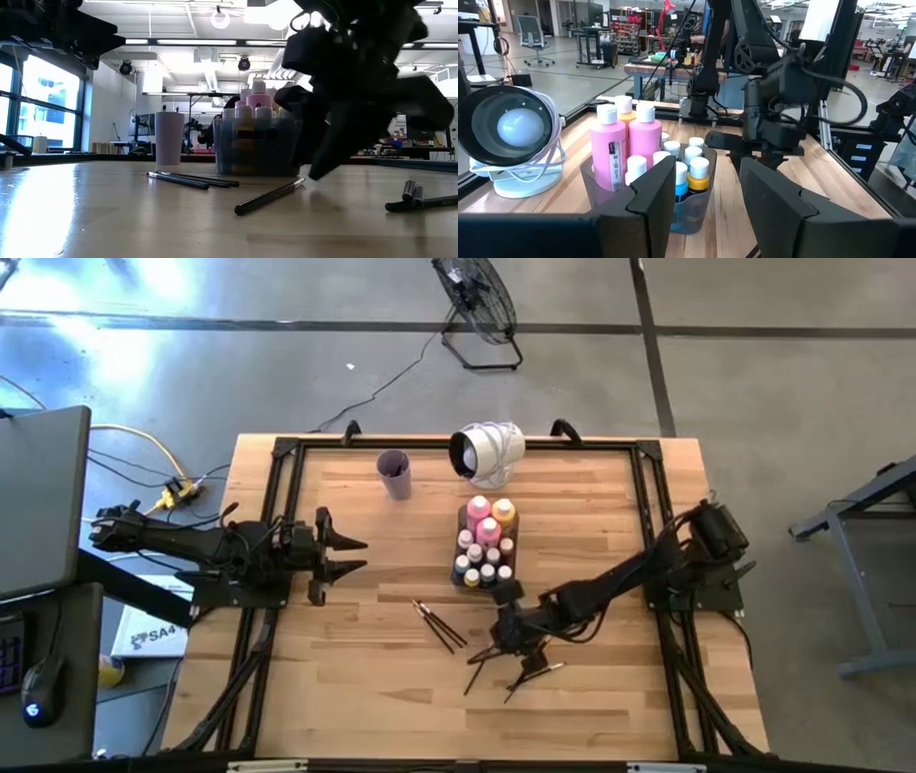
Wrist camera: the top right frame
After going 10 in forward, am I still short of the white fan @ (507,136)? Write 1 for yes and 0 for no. 0
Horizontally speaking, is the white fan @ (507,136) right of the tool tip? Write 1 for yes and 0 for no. 0
